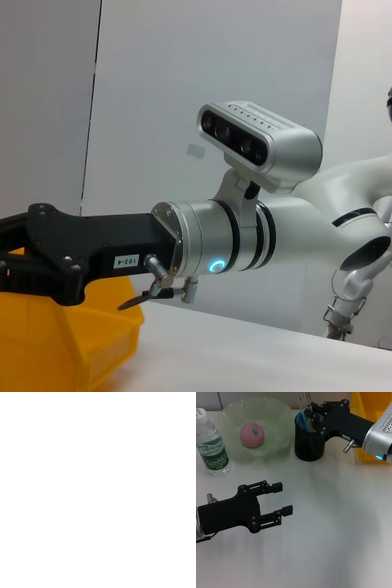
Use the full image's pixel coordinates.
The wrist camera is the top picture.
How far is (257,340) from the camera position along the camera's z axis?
707 mm

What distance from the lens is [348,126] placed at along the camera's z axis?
2.35m

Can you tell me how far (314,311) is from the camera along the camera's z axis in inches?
93.68

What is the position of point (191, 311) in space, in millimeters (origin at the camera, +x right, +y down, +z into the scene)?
(-7, 188, 813)

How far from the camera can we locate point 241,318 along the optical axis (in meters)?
0.83

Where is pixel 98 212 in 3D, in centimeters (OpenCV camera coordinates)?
(-17.2, 2.8, 87.1)

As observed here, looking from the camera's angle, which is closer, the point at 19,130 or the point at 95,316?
the point at 95,316

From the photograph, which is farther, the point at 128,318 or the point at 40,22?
the point at 40,22

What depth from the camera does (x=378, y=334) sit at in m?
2.27

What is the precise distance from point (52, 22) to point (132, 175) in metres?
0.27

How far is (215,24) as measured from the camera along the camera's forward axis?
81.7cm

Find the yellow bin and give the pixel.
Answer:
(83, 334)

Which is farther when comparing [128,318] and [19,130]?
[19,130]

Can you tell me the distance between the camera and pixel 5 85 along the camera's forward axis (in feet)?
2.07

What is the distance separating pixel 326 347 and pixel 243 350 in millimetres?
132

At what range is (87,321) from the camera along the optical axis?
0.54 metres

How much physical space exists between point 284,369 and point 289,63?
0.46 m

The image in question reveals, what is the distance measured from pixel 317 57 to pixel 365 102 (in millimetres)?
1664
